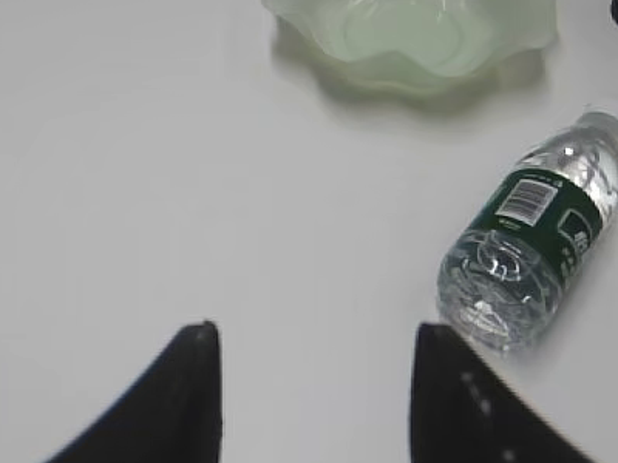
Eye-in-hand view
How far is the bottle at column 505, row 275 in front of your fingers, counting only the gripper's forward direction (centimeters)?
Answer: ~22.3 centimeters
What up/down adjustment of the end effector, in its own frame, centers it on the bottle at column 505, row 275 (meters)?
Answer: down: 0.105 meters
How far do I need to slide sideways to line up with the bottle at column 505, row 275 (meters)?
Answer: right: 0.096 meters
